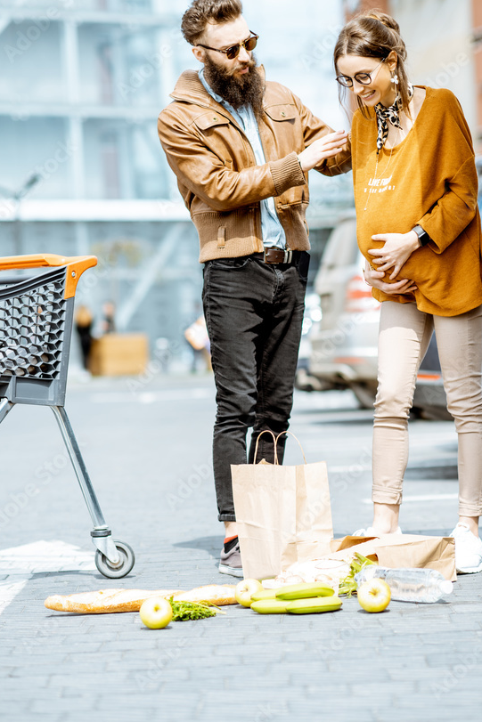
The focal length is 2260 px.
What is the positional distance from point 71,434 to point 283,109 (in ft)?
5.55

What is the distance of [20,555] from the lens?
33.7ft

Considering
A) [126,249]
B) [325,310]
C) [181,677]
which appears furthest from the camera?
[126,249]

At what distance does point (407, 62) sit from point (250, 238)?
0.92m

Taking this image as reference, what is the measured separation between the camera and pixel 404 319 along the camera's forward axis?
8.83 metres

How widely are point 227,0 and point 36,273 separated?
4.46 feet

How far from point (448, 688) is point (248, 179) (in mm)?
3265

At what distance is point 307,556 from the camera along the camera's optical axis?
8202mm

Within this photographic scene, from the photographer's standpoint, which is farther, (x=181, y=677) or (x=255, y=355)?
(x=255, y=355)

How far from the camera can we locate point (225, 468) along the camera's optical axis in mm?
8919

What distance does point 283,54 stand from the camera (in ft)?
258

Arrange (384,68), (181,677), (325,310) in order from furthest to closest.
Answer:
(325,310)
(384,68)
(181,677)

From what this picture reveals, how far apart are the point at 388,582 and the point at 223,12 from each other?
2445 mm

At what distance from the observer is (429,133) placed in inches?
331

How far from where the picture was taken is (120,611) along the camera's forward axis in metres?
7.71

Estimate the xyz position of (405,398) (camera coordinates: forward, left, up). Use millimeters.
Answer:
(8718, -637, -145)

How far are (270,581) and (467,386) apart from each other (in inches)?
47.6

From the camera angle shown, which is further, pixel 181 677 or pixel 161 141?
pixel 161 141

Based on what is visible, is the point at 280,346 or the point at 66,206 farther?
the point at 66,206

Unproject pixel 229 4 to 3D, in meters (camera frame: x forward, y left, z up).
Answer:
(8.78, 0.05, 1.39)

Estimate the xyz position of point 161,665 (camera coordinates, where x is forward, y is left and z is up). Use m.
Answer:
(6.34, 0.22, -0.86)

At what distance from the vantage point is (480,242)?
28.5 ft

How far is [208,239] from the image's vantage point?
902 cm
